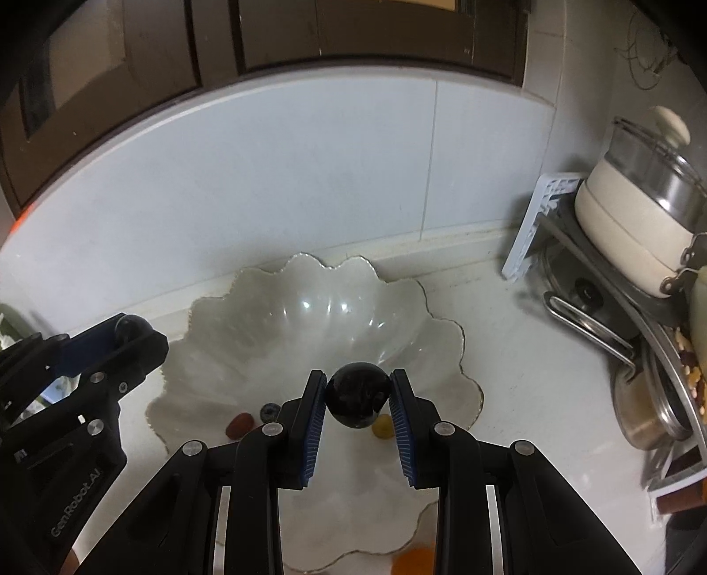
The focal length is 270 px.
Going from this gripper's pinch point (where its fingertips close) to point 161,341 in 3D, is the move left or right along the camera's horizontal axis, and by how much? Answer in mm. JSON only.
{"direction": "left", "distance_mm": 99}

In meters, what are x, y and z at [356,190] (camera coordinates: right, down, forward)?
(-0.001, -0.113, 0.257)

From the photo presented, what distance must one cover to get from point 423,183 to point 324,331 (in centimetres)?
19.4

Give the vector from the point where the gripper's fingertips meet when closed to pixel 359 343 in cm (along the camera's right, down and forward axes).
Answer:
(0.1, 0.5, 15.2)

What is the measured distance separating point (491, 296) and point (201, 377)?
36.2 centimetres

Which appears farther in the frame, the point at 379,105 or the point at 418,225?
the point at 418,225

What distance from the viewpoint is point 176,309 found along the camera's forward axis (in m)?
0.282

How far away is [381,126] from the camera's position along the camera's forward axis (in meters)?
0.209

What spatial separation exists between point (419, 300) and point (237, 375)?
201 mm

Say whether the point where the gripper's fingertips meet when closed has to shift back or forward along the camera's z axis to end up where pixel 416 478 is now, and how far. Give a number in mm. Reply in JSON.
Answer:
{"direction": "back", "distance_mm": 64}

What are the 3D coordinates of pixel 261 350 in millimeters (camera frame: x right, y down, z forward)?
(-105, 51, 280)

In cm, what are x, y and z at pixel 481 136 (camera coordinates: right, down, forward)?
(13.6, -18.3, 23.4)

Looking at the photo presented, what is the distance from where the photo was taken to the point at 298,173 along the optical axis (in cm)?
22.5

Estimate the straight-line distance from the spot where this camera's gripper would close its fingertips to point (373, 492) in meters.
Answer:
0.132

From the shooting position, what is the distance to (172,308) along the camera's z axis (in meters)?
0.280

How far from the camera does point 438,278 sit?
355 millimetres

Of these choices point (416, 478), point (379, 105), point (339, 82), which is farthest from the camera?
point (379, 105)

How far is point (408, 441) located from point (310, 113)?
9.25 inches

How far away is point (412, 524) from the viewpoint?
0.133 metres

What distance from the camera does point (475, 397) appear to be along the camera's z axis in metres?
0.184

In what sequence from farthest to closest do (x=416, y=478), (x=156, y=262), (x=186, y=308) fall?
1. (x=186, y=308)
2. (x=156, y=262)
3. (x=416, y=478)

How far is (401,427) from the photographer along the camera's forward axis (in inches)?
3.51

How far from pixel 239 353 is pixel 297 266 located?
0.113 metres

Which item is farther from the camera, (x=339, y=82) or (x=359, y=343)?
(x=359, y=343)

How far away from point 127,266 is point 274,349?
202 mm

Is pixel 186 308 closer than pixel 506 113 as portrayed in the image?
No

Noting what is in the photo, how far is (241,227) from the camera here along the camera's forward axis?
24.9 cm
